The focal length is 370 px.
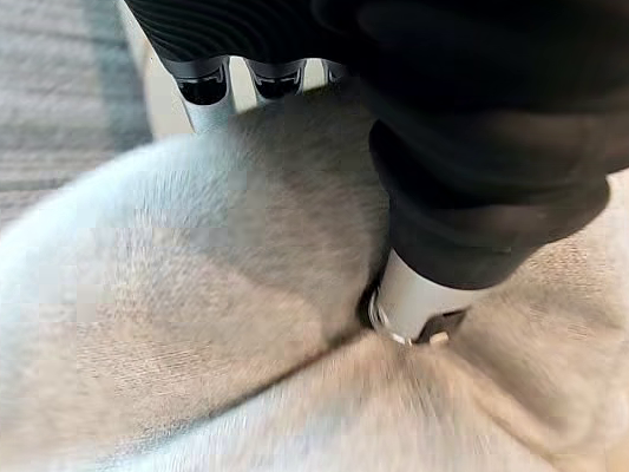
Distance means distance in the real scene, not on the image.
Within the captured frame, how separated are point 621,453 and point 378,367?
73 millimetres

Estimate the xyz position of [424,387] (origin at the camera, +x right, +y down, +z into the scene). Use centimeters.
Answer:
(2.9, 4.0, 9.5)

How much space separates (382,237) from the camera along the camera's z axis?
82 mm

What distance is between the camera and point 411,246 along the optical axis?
7.0 centimetres

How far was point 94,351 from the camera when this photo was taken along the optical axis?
83mm

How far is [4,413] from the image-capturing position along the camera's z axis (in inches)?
3.24

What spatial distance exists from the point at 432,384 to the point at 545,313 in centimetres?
3.4

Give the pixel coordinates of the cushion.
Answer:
[222, 335]

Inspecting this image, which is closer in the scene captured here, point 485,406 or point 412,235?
point 412,235

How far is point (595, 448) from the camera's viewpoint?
3.90 inches

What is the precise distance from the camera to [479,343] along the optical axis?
0.099 meters

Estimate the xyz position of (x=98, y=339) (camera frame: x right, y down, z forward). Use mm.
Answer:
(-49, 23, 82)

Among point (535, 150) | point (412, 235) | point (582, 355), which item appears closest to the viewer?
point (535, 150)

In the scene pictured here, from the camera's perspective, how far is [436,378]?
0.316 feet

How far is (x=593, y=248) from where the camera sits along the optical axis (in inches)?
3.38

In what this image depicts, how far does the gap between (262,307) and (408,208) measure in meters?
0.041

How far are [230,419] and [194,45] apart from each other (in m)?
0.089

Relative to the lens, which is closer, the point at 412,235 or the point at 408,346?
the point at 412,235
